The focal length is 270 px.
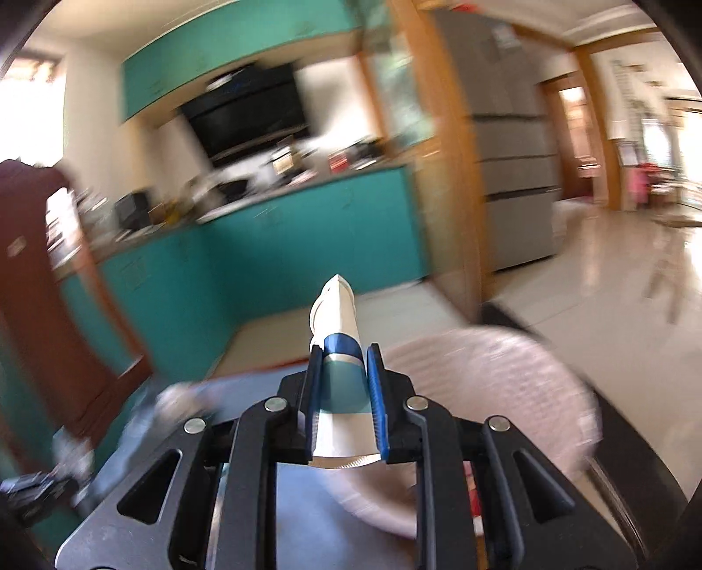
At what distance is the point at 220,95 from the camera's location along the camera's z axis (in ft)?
4.381

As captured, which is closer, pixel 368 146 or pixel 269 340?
pixel 269 340

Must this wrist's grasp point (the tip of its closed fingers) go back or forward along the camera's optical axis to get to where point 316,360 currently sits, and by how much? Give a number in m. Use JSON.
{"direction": "back", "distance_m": 0.020}

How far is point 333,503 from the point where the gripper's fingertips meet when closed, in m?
0.188

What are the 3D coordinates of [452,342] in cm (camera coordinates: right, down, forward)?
(14.4, 8.0, 34.8)

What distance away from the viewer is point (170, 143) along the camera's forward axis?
1622 mm

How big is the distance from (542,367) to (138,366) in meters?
0.675

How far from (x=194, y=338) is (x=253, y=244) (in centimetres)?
65.7

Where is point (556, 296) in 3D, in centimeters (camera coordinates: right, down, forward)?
(110.4, 6.0, 111.0)

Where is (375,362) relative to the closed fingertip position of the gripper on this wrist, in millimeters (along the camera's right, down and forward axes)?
(10, -5, -23)

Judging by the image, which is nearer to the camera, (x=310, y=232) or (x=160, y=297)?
(x=160, y=297)

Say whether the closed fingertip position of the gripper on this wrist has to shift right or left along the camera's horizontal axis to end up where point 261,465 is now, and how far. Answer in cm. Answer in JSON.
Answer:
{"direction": "left", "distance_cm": 2.2}

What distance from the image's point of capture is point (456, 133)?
825mm

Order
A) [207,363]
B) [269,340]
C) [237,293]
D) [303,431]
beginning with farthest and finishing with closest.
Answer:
[237,293]
[269,340]
[207,363]
[303,431]

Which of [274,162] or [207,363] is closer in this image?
[207,363]

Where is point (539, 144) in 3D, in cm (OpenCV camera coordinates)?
(123.9, -90.7, 123.9)

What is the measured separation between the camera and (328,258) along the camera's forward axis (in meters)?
1.583

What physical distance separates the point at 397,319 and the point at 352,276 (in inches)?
16.26

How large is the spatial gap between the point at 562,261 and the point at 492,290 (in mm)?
685

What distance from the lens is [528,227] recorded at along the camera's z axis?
1421 mm

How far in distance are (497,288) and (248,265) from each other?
147.3 cm

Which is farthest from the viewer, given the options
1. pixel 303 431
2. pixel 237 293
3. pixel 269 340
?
pixel 237 293

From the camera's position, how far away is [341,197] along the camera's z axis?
4.819 feet

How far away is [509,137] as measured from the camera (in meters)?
1.233

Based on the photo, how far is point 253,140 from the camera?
5.486 feet

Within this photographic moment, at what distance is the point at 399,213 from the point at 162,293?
4.310 feet

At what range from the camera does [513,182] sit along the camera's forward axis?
132.3cm
